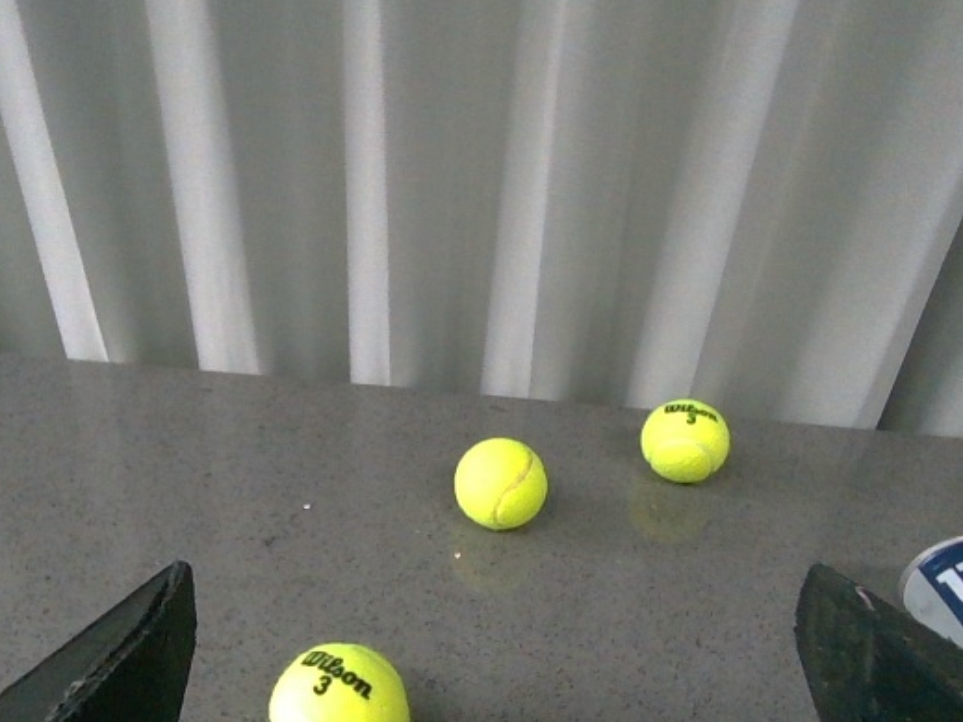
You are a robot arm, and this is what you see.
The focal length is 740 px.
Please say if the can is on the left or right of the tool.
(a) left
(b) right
b

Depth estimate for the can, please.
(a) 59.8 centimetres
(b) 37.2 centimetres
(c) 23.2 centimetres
b

